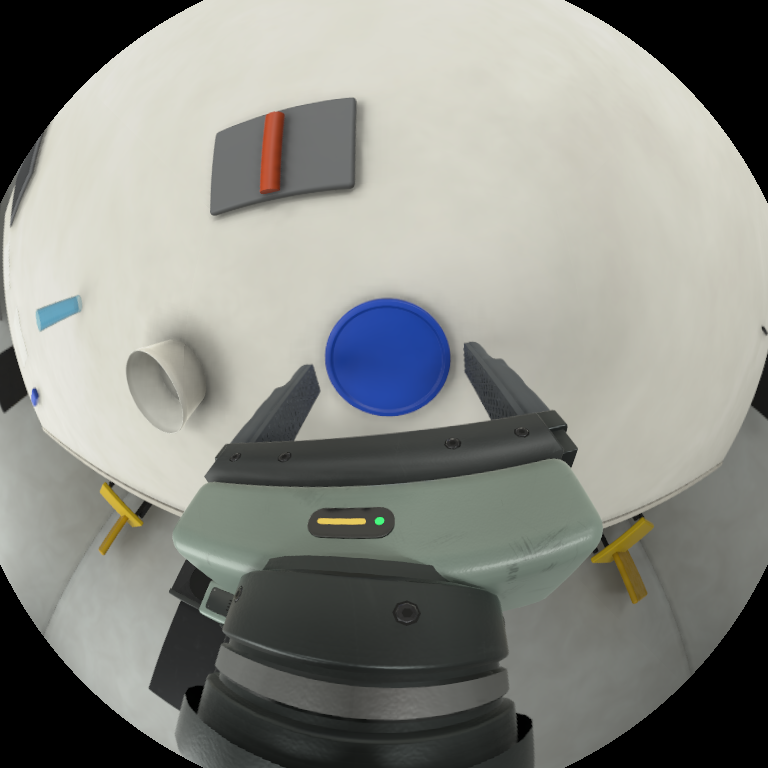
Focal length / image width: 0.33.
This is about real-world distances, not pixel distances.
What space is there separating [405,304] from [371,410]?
9.8cm

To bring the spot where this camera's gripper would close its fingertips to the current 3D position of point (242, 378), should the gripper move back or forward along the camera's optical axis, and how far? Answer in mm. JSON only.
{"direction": "forward", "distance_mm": 45}

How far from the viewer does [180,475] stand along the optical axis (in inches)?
12.74

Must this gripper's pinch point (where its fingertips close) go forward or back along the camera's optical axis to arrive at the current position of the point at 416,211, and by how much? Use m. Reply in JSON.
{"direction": "back", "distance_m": 0.026}

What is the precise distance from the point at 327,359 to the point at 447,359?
0.10 m

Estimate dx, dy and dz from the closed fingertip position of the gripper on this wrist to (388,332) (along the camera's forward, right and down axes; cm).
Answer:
(1.2, 0.0, -2.8)

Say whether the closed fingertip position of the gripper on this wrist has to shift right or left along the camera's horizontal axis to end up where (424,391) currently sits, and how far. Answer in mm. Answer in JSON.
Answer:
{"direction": "right", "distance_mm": 31}

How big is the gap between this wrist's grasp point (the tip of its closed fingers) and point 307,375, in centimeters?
5.9

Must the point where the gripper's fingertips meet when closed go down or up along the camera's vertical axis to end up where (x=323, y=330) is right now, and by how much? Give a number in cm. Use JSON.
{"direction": "up", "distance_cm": 3.3}

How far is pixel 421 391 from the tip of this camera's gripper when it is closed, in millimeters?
48

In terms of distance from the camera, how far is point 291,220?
164mm

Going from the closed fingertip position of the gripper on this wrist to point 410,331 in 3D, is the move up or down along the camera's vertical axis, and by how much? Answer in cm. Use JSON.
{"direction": "up", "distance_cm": 2.9}

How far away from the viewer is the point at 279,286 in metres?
0.19

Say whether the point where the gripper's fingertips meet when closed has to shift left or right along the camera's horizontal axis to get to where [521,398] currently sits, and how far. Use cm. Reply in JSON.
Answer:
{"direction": "right", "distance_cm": 5.5}

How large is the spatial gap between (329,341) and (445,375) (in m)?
0.10

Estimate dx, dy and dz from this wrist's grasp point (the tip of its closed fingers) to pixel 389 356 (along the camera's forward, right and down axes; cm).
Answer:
(2.1, 0.1, -1.0)

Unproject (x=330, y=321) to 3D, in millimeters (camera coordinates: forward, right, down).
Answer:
(202, -44, -51)

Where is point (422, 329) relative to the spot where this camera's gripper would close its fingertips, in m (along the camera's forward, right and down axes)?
(0.009, 0.027, -0.031)

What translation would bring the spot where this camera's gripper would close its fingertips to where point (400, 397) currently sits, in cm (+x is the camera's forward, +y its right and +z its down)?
(3.7, 1.1, 2.4)

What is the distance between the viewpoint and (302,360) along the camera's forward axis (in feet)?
0.72
